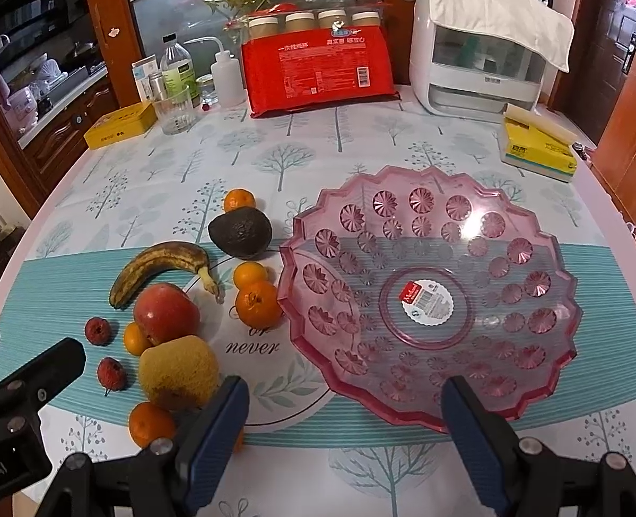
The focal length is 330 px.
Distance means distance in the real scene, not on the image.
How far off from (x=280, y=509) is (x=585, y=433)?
11.67 inches

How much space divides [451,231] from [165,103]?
56.6cm

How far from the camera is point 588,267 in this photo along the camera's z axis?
32.3cm

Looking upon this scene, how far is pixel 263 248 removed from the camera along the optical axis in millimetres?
341

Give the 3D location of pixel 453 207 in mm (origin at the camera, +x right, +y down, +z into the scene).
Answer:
(149, -60, 335)

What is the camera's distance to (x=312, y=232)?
0.300 meters

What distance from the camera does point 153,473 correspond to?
0.059m

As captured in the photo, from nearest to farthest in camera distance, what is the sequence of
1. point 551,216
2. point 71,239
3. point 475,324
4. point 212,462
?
point 212,462
point 475,324
point 551,216
point 71,239

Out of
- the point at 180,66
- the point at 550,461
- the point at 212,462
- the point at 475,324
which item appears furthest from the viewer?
the point at 180,66

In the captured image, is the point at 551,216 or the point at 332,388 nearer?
the point at 332,388

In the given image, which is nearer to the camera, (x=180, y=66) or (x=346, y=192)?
(x=346, y=192)

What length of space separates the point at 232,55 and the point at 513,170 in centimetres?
59.5

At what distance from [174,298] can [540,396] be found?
1.030ft

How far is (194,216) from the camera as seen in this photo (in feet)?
1.376

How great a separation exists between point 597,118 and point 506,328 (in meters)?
3.027

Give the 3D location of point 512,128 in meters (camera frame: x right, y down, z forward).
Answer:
(0.318, -0.229, 0.444)

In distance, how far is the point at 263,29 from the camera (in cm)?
48.4

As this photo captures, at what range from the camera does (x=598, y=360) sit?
0.244 meters

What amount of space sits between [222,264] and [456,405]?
0.316 metres

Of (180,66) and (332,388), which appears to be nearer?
(332,388)

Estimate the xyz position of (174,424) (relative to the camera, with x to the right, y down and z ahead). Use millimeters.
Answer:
(-129, 139, 235)

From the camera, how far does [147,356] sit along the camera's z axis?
0.227m

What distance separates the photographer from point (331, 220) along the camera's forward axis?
31.6cm
